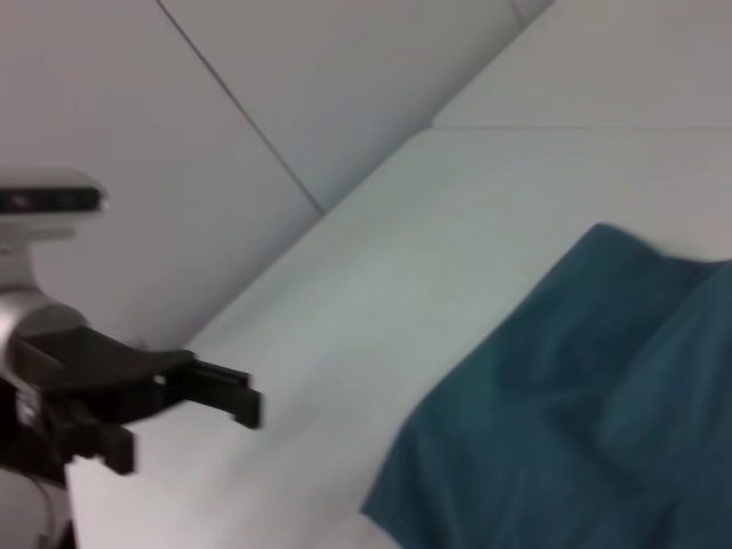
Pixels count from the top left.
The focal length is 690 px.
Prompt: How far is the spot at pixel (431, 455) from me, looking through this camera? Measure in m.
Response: About 0.40 m.

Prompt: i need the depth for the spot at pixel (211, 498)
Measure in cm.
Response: It's roughly 55 cm from the lens.

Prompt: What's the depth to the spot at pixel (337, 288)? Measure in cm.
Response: About 69 cm.

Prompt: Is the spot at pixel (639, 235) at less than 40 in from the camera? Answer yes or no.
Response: Yes

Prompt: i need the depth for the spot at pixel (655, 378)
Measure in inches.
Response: The spot at pixel (655, 378) sits about 14 in away.

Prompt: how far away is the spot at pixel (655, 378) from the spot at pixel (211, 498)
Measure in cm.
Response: Best guess: 36 cm.

